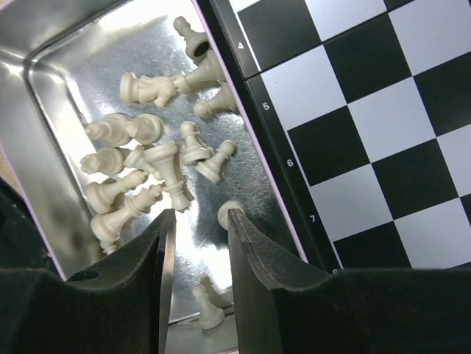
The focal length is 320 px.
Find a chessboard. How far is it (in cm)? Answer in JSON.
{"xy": [377, 75], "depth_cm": 15.3}
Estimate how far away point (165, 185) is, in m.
0.191
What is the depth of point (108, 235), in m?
0.187
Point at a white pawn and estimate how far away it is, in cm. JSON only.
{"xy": [208, 167], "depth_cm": 17.6}
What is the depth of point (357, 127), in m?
0.157
